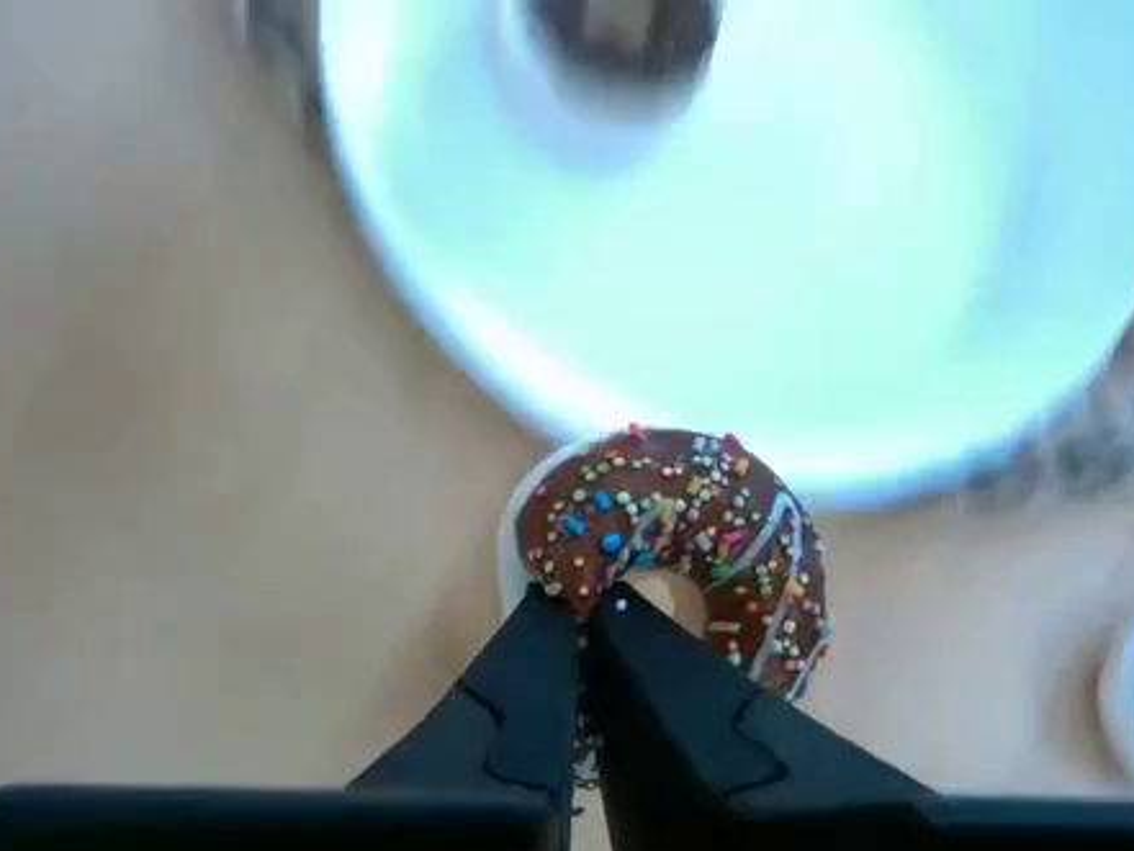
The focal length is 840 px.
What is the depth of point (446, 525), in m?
0.190
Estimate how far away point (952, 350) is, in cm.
19.5
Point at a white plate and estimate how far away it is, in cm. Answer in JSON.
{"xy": [834, 281], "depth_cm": 19.8}
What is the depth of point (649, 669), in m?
0.076
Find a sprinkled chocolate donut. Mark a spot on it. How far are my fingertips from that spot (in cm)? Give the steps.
Where the fingertips would meet: at (550, 617), depth ~ 11.0 cm
Sprinkled chocolate donut: at (662, 500), depth ~ 10.5 cm
Forward = object depth - fingertip depth = 10.5 - 11.0 = -0.5 cm
Right of the fingertips ~ 1.4 cm
Down from the fingertips ~ -1.5 cm
Total distance = sqrt(forward**2 + right**2 + down**2) = sqrt((-0.5)**2 + 1.4**2 + (-1.5)**2) = 2.1 cm
